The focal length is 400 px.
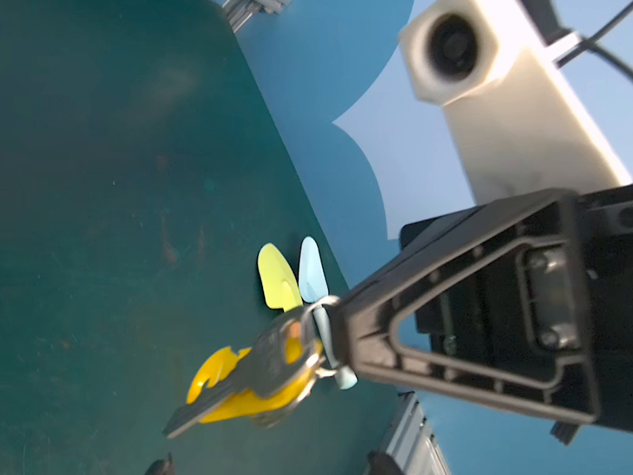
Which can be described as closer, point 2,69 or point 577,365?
point 577,365

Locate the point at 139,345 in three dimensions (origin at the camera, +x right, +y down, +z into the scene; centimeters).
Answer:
(-14.8, 8.4, 31.9)

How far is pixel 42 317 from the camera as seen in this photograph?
0.867 feet

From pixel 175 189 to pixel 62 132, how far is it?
0.120 meters

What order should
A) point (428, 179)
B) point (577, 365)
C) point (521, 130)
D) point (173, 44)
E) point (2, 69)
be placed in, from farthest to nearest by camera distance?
point (428, 179) > point (173, 44) > point (2, 69) > point (521, 130) > point (577, 365)

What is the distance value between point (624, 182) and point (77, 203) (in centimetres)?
34.8

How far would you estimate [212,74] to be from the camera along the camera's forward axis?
1.828 feet

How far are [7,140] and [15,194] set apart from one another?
0.044 metres

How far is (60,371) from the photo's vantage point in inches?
10.31

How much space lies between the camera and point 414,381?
0.356ft

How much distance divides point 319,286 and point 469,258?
446 mm

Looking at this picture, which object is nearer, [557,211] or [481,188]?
[557,211]

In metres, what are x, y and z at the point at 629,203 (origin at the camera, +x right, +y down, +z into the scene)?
(0.094, -0.010, 0.135)

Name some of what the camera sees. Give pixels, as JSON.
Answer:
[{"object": "keys", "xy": [252, 374]}]

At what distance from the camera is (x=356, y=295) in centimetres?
11.1

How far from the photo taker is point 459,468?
0.692m

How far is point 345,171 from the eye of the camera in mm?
672

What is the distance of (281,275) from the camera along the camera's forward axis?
1.652 ft
